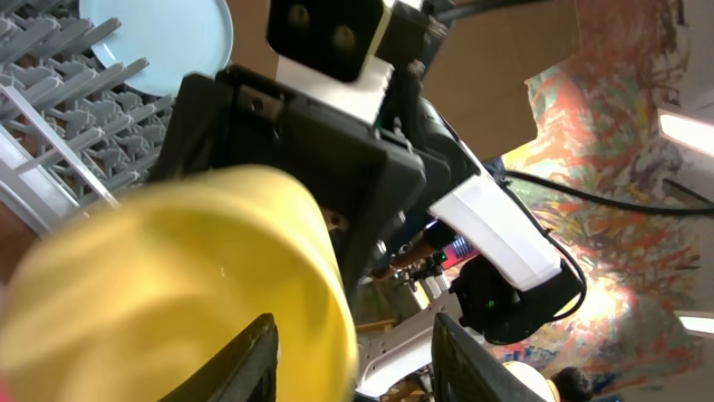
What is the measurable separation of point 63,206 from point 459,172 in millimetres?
342

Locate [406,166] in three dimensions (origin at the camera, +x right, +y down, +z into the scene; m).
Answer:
(0.020, -0.014, 0.148)

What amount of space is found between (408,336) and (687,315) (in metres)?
4.32

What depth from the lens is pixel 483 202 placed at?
0.30 metres

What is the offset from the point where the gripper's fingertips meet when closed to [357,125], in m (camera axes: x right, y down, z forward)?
(0.001, -0.067, 0.064)

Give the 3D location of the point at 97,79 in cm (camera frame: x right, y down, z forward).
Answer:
(-32.0, -15.0, 44.1)

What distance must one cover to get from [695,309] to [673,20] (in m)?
2.64

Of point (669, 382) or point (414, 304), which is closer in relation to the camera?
point (414, 304)

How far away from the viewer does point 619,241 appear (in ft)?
10.09

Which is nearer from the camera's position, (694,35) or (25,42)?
(25,42)

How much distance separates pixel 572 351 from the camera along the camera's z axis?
11.484 feet

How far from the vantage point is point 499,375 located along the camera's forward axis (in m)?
0.06

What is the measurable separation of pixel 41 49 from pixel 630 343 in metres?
4.60

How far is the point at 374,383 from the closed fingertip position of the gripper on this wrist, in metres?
0.45

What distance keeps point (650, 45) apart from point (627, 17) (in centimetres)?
28.7

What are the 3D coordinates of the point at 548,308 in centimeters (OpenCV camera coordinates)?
(20.0, 11.2, 37.6)

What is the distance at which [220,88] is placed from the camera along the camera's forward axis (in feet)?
0.46

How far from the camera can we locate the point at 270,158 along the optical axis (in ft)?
0.53

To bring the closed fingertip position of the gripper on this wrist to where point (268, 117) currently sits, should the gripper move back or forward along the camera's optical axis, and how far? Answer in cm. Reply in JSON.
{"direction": "forward", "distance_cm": 6.1}

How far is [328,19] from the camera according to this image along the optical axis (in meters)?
0.14

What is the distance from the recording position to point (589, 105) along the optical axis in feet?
8.64

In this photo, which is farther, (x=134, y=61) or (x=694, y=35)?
(x=694, y=35)

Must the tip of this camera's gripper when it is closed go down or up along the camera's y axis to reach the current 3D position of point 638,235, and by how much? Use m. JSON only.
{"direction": "down", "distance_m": 0.248}

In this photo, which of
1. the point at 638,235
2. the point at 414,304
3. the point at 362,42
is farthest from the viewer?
the point at 638,235

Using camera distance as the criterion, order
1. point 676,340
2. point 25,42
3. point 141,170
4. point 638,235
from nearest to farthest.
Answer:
point 25,42
point 141,170
point 638,235
point 676,340

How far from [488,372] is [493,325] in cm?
37.6

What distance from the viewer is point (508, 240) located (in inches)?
13.06
